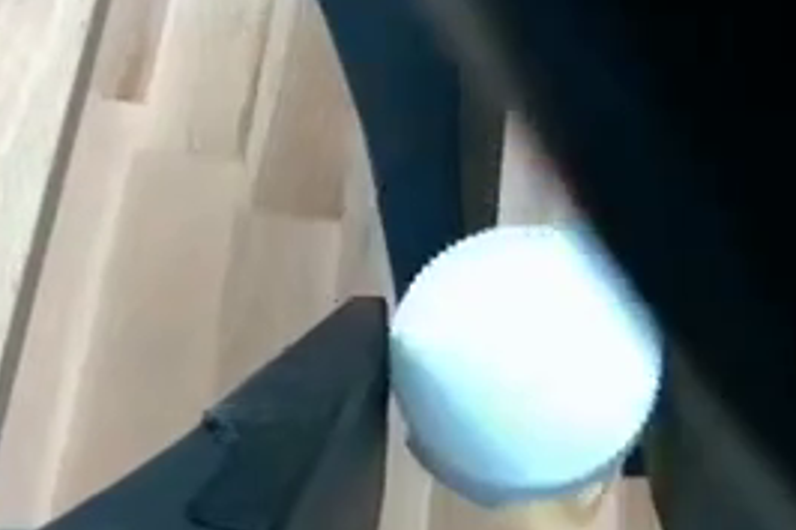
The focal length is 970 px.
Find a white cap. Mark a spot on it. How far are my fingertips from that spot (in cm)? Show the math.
Where the fingertips would meet: at (530, 348), depth ≈ 11.0 cm
White cap: at (525, 363), depth ≈ 9.2 cm
Forward = object depth - fingertip depth = 9.2 - 11.0 = -1.8 cm
Right of the fingertips ≈ -0.2 cm
Down from the fingertips ≈ -0.2 cm
Straight-line distance = √(forward² + right² + down²) = √((-1.8)² + (-0.2)² + (-0.2)²) = 1.8 cm
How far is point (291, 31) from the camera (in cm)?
44.1
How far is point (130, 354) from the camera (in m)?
0.371
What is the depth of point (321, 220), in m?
0.404
